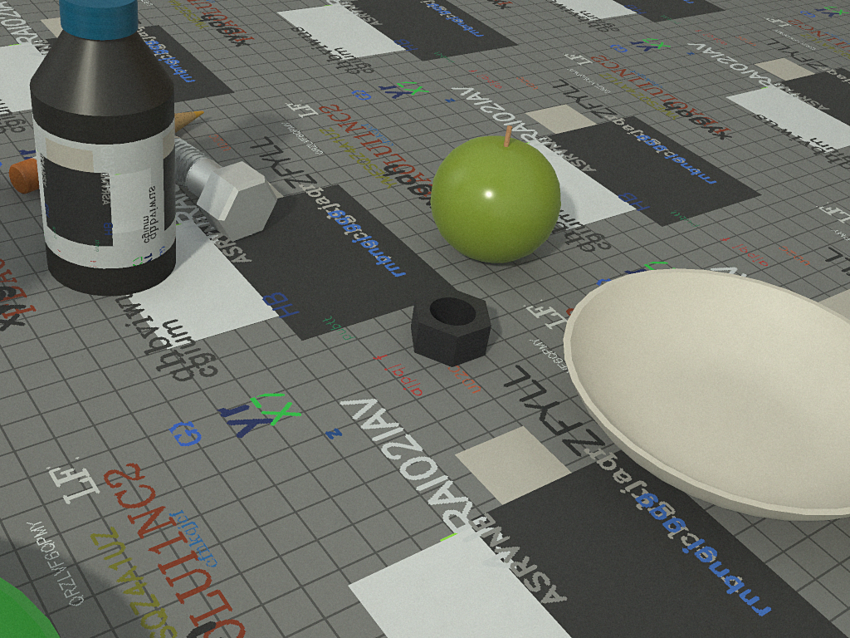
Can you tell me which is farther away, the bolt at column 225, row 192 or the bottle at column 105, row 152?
the bolt
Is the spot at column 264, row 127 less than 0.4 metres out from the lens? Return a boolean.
false
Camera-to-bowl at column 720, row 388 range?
roughly 0.470 metres
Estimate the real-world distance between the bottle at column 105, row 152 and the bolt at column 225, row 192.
roughly 0.082 metres
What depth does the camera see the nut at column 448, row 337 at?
roughly 0.456 metres
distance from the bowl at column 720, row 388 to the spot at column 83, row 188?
roughly 0.287 metres
